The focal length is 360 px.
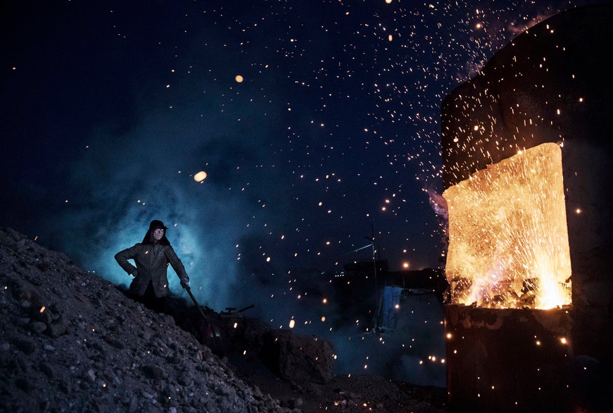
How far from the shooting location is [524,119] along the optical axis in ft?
14.5

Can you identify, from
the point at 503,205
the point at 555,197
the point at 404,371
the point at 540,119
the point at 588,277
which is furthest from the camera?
the point at 404,371

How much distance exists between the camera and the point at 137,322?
12.7ft

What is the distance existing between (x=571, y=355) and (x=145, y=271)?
17.5 feet

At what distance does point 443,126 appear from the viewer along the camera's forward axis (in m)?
5.79

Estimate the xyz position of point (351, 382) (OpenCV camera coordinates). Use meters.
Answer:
(0.79, 3.07, 6.34)

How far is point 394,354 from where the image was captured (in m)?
16.2

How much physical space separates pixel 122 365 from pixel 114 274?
20.7 m

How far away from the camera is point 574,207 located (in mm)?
3723

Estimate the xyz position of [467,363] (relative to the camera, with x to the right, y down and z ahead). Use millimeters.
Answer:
(2034, 1982, 4582)

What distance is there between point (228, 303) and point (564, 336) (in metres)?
21.9

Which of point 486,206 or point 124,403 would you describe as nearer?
point 124,403

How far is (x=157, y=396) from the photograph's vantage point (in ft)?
8.71

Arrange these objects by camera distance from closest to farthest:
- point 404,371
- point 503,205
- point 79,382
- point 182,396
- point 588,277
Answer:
1. point 79,382
2. point 182,396
3. point 588,277
4. point 503,205
5. point 404,371

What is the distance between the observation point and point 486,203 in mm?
5910

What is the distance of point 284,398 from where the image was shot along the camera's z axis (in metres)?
5.55

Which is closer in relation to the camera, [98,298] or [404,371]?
[98,298]

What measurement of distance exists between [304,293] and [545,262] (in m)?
18.0

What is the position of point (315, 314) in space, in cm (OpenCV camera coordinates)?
(51, 601, 2034)

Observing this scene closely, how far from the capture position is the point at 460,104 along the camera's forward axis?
17.9 ft

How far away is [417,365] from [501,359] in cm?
1301

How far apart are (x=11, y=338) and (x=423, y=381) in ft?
54.3

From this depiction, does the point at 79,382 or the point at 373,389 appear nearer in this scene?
the point at 79,382
